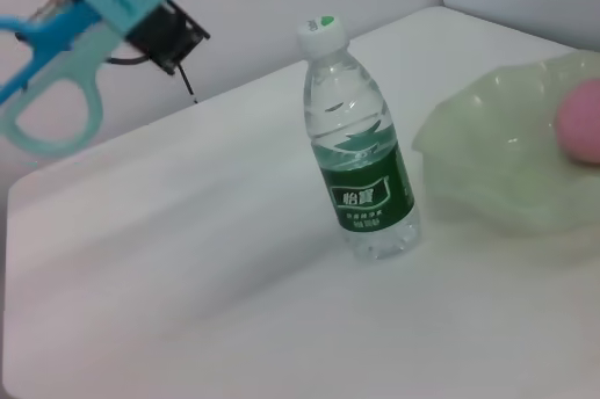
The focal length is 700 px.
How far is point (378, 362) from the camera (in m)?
0.43
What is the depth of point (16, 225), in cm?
72.6
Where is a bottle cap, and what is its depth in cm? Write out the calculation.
Position in the image: (323, 36)
Edge pixels: (300, 45), (343, 26)
Size in pixels = √((343 − 300)² + (45 − 26)²) = 47 px
True size ≈ 3.0 cm
Distance from the camera = focal length × true size / size in pixels = 700 × 3.0 / 47 = 44.7 cm
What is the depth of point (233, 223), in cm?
61.8
